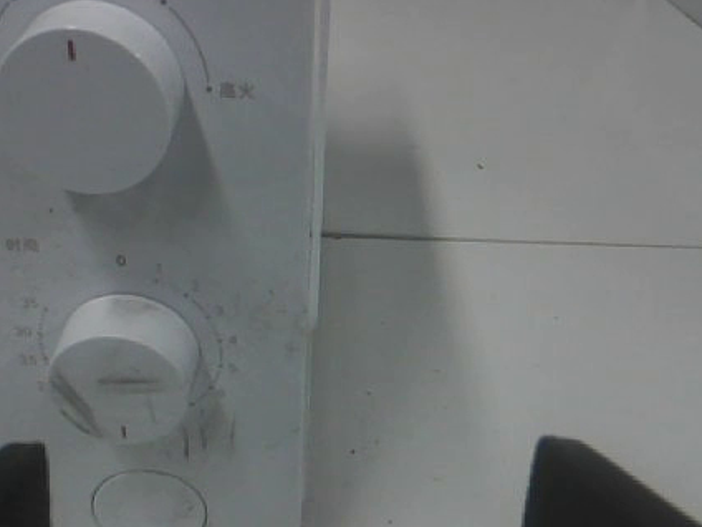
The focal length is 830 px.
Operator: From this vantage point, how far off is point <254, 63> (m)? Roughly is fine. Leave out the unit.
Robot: 0.18
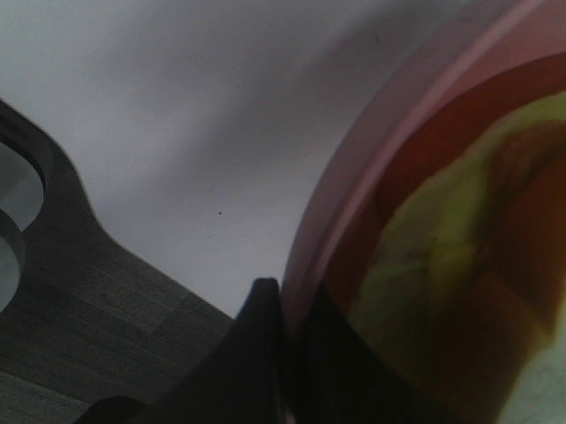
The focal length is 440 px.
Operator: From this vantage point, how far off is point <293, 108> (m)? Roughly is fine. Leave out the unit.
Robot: 0.22
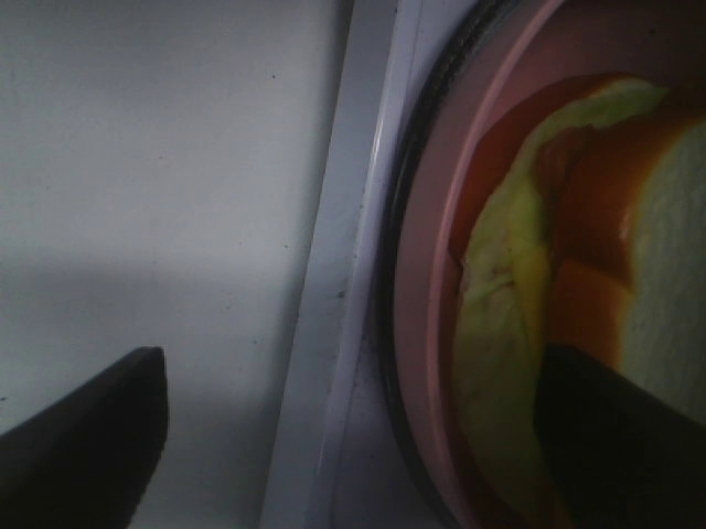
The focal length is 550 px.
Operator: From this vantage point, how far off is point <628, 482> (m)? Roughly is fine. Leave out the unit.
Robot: 0.09
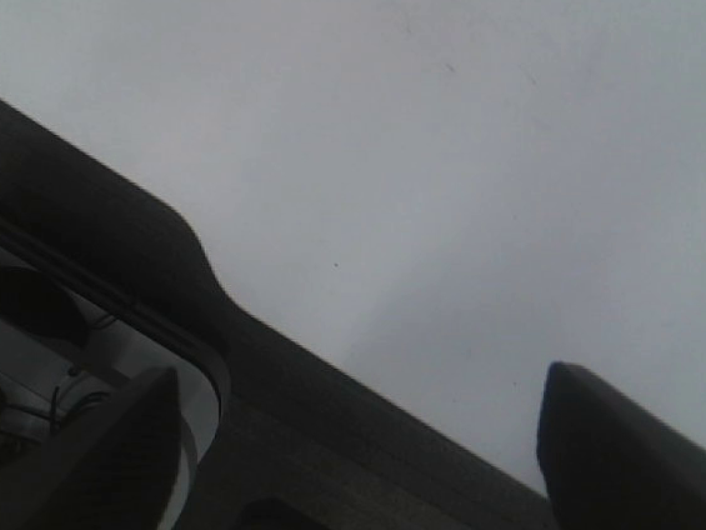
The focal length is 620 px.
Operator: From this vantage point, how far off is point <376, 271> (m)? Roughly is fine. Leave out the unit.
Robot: 0.32
